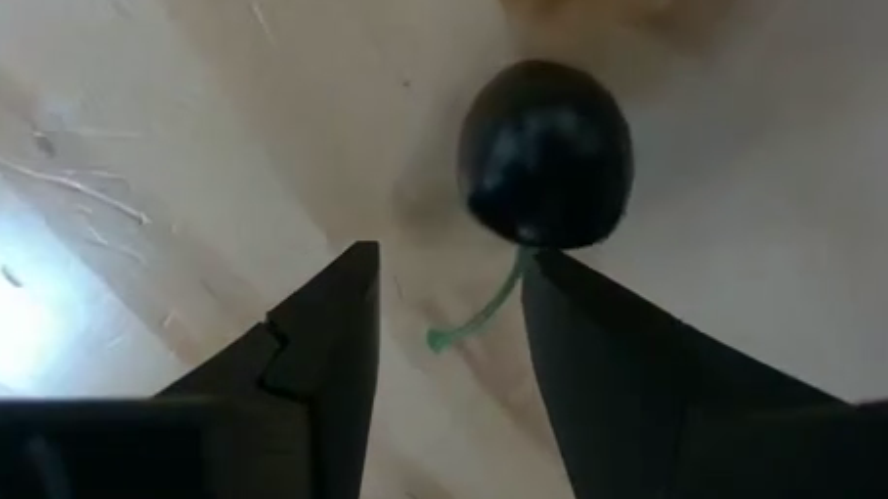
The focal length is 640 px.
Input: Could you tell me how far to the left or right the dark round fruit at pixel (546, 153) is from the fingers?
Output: Right: 1.5 cm.
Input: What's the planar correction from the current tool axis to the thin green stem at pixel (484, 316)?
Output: Right: 1.1 cm; down: 3.3 cm.
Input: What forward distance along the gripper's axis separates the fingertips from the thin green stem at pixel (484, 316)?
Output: 3.6 cm.
